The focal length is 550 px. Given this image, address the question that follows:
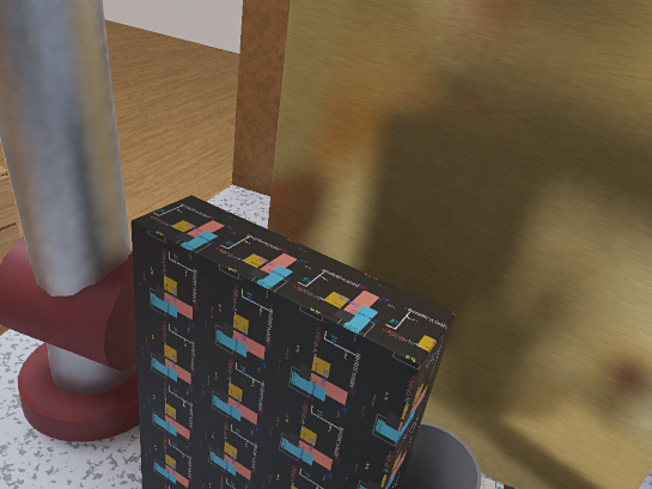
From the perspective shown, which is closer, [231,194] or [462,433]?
[462,433]

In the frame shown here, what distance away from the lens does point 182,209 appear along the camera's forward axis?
35.9 cm

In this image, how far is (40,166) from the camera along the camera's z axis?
38.8 centimetres

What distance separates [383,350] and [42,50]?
0.906ft

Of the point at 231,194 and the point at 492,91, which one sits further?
the point at 231,194

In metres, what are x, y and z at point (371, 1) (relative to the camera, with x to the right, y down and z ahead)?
(0.035, -0.186, 0.421)

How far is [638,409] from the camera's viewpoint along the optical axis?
0.436 meters

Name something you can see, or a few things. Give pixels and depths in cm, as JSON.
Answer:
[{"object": "box", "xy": [273, 377], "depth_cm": 32.5}, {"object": "cup", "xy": [436, 482], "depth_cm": 47.3}]

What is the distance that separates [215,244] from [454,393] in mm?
306

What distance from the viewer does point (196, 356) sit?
35.7 cm

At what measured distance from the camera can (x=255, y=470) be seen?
371 mm

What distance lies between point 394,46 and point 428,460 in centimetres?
34.5

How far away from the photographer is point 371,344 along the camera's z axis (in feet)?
0.903

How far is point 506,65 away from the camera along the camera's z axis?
1.275 feet

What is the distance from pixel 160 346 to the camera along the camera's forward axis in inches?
14.74

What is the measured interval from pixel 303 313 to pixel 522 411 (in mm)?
298

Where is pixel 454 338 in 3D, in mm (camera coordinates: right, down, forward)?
(117, 86, 500)
